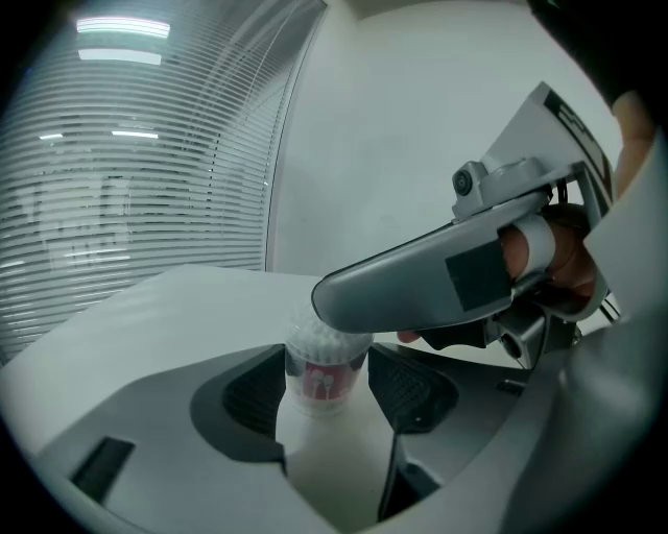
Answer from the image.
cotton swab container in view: 1
